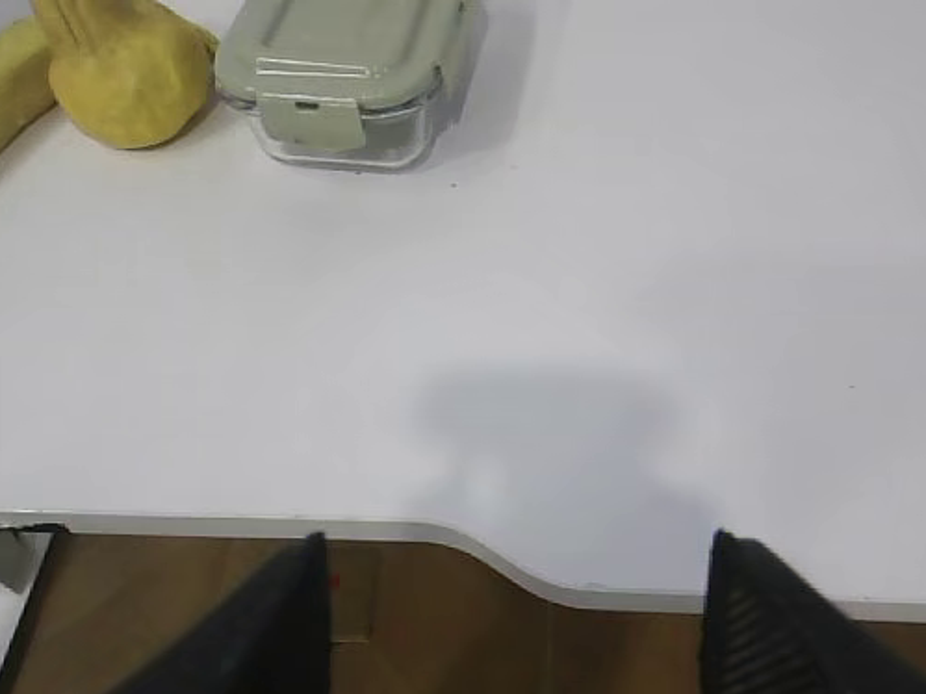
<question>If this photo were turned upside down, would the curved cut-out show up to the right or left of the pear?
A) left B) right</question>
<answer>A) left</answer>
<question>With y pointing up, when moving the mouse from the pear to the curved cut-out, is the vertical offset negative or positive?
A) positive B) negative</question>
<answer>B) negative</answer>
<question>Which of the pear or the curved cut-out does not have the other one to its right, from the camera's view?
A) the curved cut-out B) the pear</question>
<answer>A) the curved cut-out</answer>
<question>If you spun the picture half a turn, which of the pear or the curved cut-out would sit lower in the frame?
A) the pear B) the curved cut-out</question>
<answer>A) the pear</answer>
